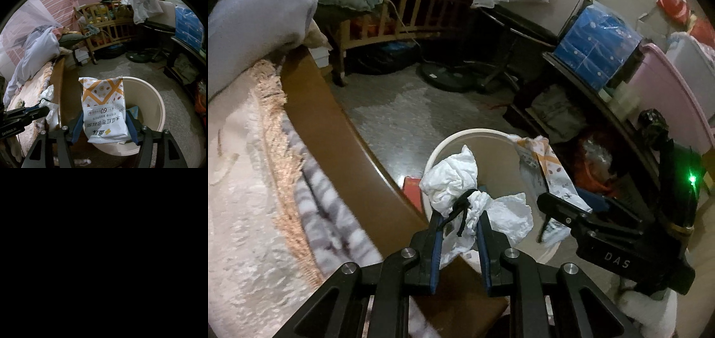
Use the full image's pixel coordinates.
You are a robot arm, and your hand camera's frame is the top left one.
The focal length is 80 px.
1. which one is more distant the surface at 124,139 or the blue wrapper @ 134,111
The blue wrapper @ 134,111, it's more distant.
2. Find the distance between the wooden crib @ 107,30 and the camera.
30.6 inches or so.
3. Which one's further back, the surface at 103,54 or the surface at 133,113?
It would be the surface at 103,54.
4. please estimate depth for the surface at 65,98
It's 9.3 inches away.
